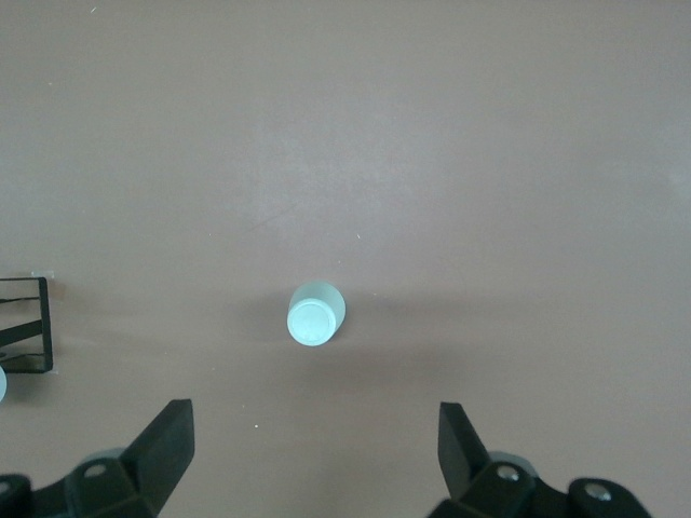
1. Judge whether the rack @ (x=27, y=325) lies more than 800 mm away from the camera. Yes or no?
no
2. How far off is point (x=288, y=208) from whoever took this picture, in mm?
556 mm
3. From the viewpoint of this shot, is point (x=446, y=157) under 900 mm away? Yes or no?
yes
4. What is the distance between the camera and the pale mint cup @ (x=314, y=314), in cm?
47.9 cm
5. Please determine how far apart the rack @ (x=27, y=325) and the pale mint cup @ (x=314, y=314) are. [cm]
37.8 cm
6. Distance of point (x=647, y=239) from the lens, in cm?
55.4 cm
